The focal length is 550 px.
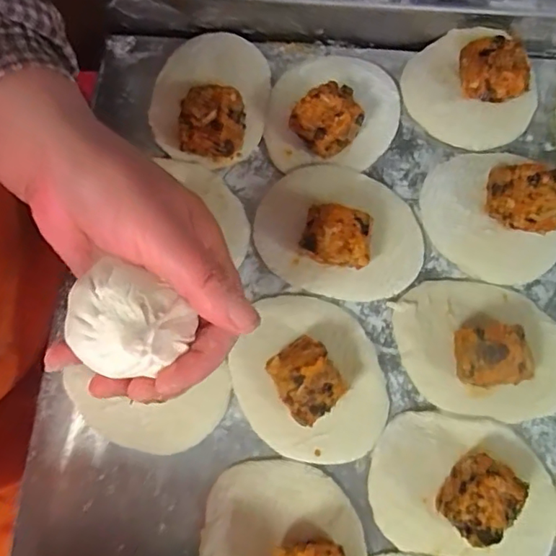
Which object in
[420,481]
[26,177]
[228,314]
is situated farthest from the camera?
[420,481]

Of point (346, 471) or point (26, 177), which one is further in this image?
point (346, 471)

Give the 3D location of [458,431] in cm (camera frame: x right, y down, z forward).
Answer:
(10.6, 9.0, 32.0)

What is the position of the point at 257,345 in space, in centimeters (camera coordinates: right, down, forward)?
(-1.3, 4.1, 33.6)

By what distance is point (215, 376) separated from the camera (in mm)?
332

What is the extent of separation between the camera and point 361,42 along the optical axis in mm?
382

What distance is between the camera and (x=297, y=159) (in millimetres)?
358

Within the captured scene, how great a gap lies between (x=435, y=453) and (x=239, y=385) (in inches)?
4.86

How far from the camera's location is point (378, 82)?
36.6 centimetres

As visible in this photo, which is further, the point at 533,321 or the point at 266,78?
the point at 266,78

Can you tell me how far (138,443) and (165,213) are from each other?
17.4 centimetres

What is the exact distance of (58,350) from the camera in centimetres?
23.0

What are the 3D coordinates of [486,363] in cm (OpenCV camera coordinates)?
(11.5, 4.7, 29.8)

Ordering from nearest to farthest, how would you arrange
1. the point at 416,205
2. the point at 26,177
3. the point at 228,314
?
the point at 228,314, the point at 26,177, the point at 416,205

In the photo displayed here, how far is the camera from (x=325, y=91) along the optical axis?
13.09 inches

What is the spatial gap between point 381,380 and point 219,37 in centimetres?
25.9

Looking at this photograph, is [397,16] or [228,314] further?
[397,16]

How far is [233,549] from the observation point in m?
0.316

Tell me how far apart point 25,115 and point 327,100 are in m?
0.174

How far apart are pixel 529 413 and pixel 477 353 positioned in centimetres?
6.3

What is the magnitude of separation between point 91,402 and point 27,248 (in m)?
0.139

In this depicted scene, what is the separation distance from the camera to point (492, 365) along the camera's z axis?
0.977 ft

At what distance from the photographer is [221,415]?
0.334 meters
